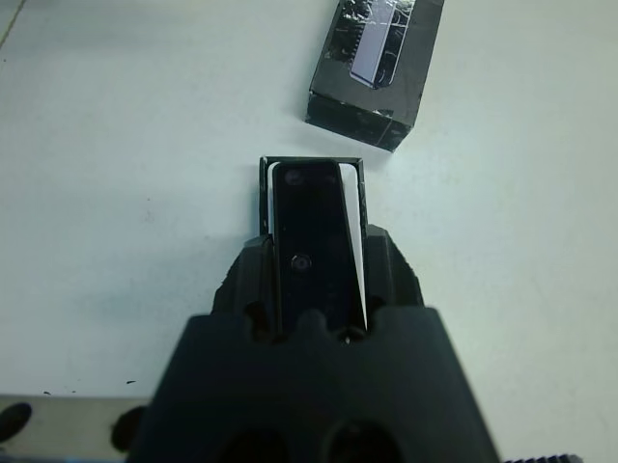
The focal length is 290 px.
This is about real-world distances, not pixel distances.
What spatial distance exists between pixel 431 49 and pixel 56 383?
0.252 meters

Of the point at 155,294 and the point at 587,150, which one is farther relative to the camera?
the point at 587,150

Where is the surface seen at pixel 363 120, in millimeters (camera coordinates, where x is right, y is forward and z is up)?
(24, 151, 67)

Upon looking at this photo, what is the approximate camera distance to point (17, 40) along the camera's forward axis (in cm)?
15.1

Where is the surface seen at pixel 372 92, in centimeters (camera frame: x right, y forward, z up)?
(2.7, 14.7, 8.0)

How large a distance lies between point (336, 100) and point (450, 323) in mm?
133

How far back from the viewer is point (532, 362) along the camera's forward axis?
16.0 centimetres

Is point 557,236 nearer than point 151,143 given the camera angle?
No

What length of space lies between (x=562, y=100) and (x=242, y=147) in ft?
0.695

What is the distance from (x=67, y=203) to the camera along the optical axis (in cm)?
14.2

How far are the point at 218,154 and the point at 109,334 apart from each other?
0.104 meters

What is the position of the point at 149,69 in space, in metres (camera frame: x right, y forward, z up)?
(-0.094, 0.157, 0.098)

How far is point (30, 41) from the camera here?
15.1 centimetres

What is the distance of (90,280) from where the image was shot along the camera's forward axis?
13.9 centimetres

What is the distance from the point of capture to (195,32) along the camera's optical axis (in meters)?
0.163

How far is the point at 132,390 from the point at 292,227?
10.9 cm

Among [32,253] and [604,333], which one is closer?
[32,253]

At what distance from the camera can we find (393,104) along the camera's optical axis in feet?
0.481

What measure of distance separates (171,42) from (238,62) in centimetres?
3.9

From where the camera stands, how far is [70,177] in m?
0.144

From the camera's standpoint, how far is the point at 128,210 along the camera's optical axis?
0.145 metres
